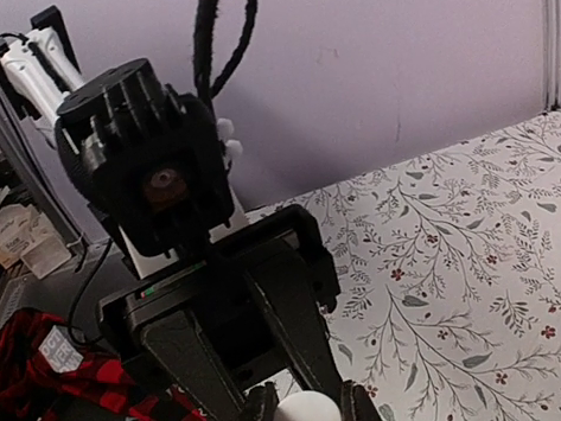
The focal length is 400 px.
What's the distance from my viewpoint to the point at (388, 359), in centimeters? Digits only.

41.9

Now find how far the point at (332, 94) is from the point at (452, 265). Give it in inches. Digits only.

13.7

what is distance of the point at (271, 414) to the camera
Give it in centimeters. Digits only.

8.1

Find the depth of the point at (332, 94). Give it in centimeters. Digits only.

66.4

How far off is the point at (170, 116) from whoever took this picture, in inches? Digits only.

3.8

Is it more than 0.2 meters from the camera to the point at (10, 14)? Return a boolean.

true

